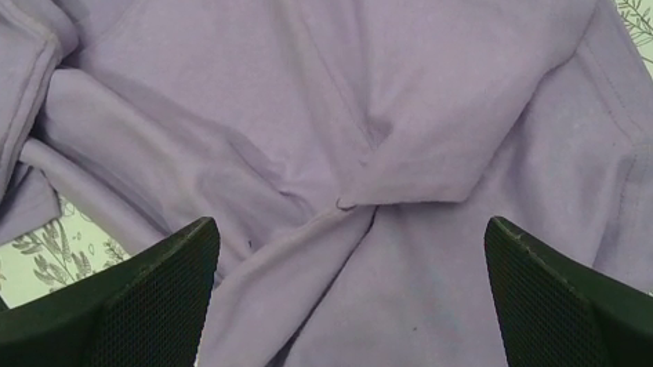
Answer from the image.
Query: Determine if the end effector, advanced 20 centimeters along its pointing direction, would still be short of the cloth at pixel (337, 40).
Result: No.
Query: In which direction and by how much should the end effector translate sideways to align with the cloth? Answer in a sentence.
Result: The side offset from the fingertips to the cloth works out to 0.9 centimeters left.
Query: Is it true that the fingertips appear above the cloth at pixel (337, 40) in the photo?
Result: No.
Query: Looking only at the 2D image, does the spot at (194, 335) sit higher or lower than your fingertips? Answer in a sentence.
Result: The spot at (194, 335) is lower in the 2D image.
